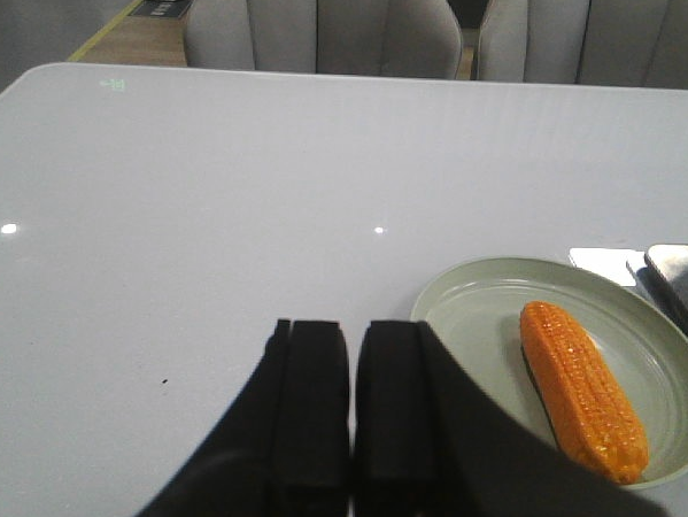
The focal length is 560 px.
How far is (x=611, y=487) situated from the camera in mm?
66

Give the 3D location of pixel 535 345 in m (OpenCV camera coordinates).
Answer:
(0.126, 0.057, 0.372)

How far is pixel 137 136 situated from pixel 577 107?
0.585m

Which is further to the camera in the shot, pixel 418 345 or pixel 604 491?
pixel 418 345

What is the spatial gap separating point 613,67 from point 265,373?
121.8 cm

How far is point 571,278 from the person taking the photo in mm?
451

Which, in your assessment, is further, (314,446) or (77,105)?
(77,105)

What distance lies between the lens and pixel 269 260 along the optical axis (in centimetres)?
48.5

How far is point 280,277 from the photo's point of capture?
46.9cm

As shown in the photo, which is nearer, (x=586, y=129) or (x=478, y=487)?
(x=478, y=487)

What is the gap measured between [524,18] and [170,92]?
69.4cm

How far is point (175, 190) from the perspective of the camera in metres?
0.564

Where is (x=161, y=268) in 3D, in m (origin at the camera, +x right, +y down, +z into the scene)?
(-0.151, 0.008, 0.471)

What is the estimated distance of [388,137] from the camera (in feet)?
2.224

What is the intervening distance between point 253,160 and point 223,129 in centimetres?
8.2

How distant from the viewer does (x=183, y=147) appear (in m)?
0.631

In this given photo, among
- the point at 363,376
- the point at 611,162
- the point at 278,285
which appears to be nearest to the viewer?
the point at 363,376

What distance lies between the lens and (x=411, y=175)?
0.610m

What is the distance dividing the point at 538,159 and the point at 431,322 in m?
0.334

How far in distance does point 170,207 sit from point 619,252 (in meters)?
0.422

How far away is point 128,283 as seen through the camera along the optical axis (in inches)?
17.93

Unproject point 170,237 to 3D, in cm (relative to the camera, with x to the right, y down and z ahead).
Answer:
(-15.4, -1.9, 50.4)

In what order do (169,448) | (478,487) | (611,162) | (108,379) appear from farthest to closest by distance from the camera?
(611,162)
(108,379)
(169,448)
(478,487)
